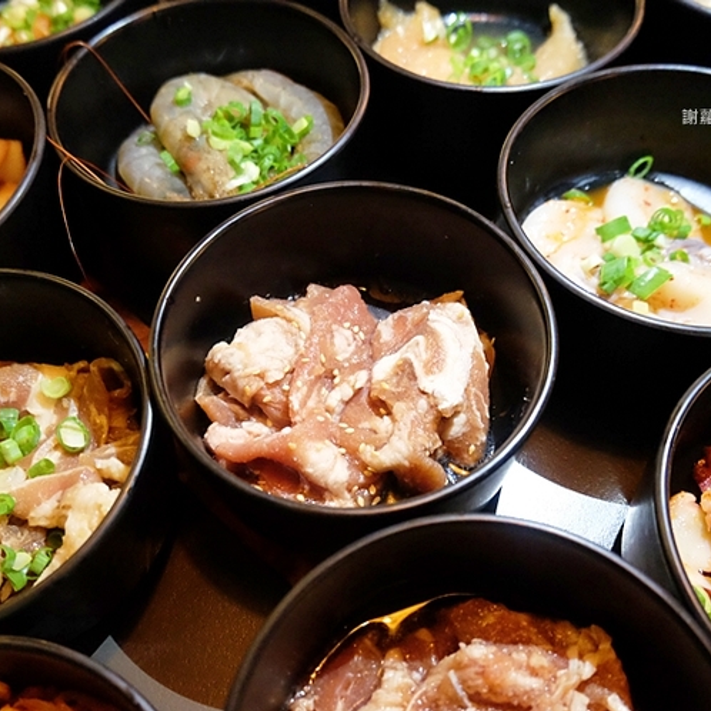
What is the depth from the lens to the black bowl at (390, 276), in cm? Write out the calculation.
Edges: (148, 361), (555, 361)
Real span across the line of sight ≈ 14.5 cm
Apparent span = 555 - 148 = 407 px
Focal length ≈ 780 px
Depth = focal length × real span / apparent span = 780 × 14.5 / 407 = 27.8 cm
